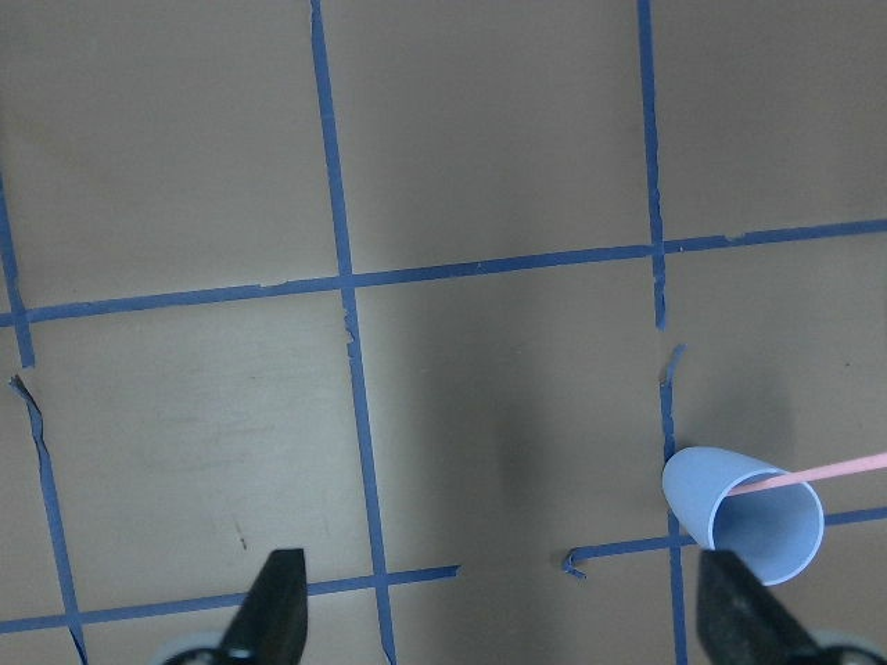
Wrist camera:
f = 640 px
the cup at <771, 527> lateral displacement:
right: 8.5 in
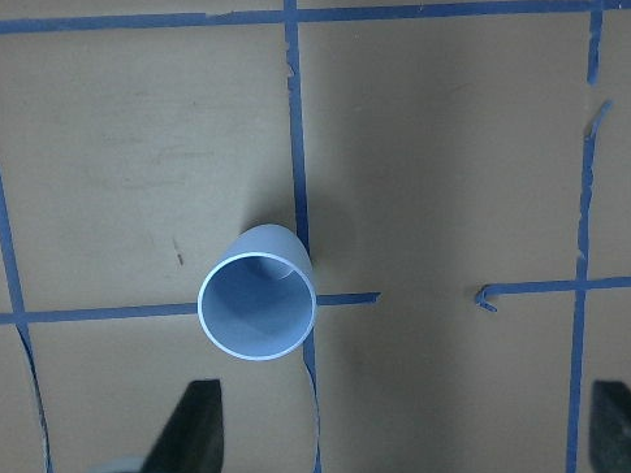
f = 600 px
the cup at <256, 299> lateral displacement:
left: 3.6 in
